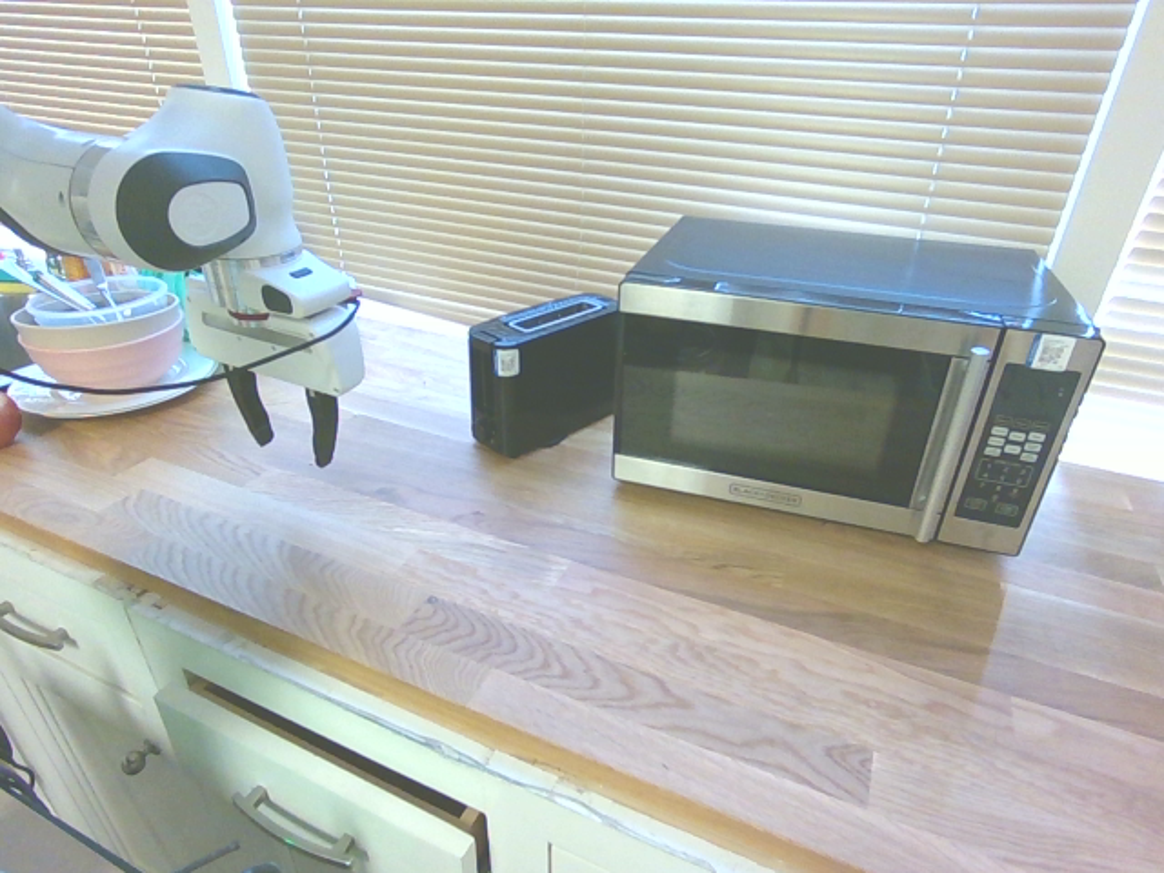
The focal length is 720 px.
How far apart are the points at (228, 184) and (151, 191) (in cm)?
5.6
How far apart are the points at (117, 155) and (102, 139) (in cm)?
3.7
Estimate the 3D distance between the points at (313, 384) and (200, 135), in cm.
22.1
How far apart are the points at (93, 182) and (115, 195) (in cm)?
2.2
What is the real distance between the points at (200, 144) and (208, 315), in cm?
20.3
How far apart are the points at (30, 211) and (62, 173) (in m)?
0.047
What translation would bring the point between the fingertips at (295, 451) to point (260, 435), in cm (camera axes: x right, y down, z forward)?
-3.9, -1.7, 0.5
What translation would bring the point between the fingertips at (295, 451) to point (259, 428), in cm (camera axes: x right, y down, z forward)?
-3.8, -2.5, 0.1
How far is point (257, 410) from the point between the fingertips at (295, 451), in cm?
5.8
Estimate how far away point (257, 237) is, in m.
0.602
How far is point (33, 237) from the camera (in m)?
0.552
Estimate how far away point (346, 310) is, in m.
0.650
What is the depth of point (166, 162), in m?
0.504
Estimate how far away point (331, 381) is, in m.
0.648
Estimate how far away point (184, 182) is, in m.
0.509
